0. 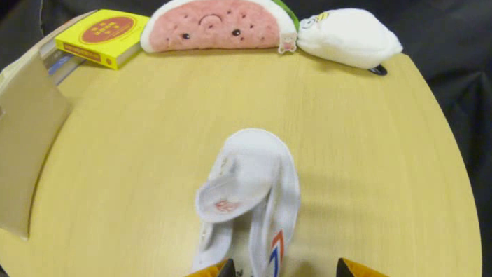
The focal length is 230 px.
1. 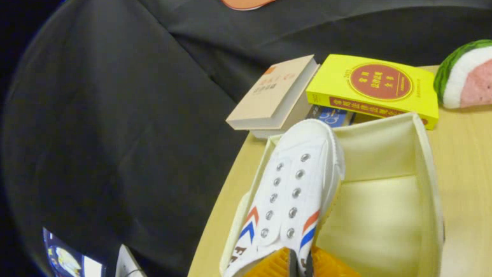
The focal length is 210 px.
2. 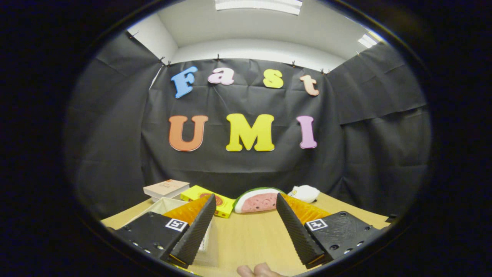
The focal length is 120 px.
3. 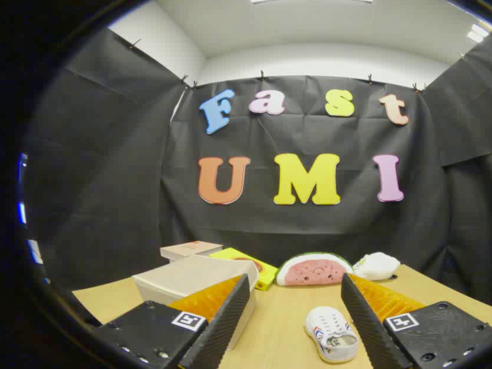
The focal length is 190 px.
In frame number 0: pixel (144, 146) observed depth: 266 millimetres.
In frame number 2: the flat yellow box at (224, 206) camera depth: 515 millimetres.
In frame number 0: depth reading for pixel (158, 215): 208 millimetres.
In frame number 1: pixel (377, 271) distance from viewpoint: 175 millimetres.
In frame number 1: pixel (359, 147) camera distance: 219 millimetres.
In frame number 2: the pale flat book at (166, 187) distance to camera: 525 millimetres.
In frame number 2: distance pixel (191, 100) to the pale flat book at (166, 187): 796 millimetres.
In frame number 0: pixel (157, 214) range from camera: 209 millimetres.
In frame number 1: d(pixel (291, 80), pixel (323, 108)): 129 millimetres.
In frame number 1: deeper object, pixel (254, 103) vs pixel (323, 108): Pixel (254, 103).
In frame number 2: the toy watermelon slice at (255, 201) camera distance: 529 millimetres.
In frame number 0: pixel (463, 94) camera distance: 527 millimetres.
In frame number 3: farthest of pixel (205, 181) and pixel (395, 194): Pixel (205, 181).
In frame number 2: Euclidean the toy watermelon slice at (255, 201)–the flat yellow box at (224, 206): 153 millimetres.
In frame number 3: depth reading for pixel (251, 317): 373 millimetres.
